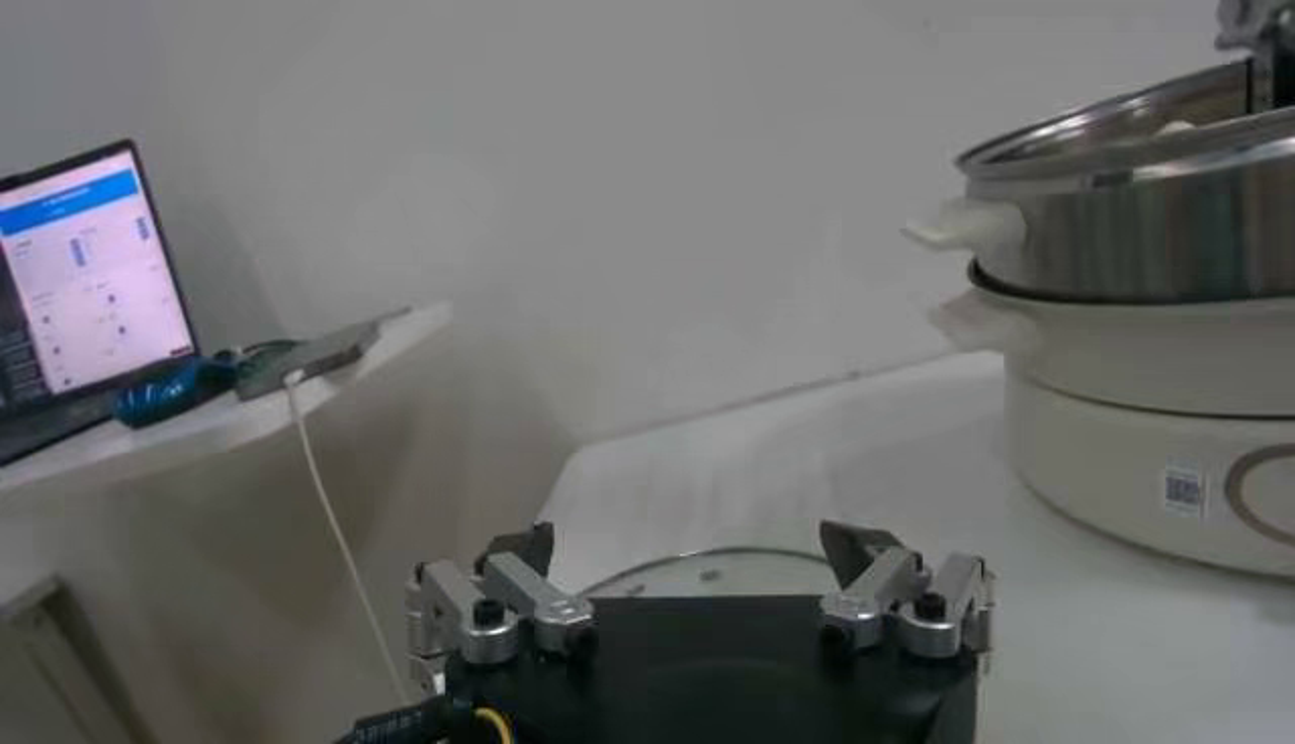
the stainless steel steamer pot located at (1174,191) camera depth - 27.2 cm
